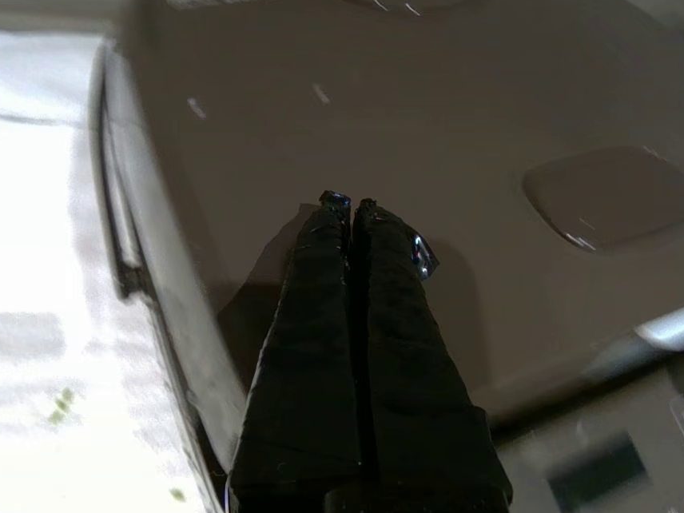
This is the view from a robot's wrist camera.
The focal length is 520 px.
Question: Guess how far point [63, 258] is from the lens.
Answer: Point [63, 258] sits about 0.374 m away.

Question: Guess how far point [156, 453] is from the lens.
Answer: Point [156, 453] sits about 0.336 m away.

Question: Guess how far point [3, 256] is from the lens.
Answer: Point [3, 256] sits about 0.363 m away.

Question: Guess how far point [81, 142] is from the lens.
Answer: Point [81, 142] sits about 0.411 m away.

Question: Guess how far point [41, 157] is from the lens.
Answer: Point [41, 157] sits about 0.398 m away.

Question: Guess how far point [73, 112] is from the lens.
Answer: Point [73, 112] sits about 0.412 m away.

